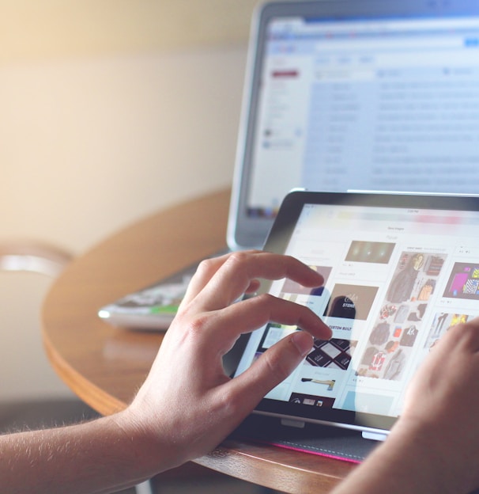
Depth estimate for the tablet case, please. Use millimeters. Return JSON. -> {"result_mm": 823}
